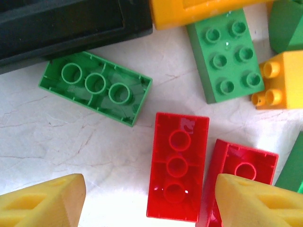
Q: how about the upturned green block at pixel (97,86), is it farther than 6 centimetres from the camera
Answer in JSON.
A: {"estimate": true}
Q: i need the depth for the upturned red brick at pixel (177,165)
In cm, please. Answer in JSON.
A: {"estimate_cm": 11.5}
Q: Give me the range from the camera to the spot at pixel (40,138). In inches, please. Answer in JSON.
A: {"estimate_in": 5.4}
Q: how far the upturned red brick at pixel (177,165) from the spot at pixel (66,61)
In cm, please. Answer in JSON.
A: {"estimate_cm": 9.6}
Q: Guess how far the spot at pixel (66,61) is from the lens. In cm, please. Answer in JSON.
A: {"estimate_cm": 11.8}
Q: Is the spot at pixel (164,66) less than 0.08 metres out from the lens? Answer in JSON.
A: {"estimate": false}
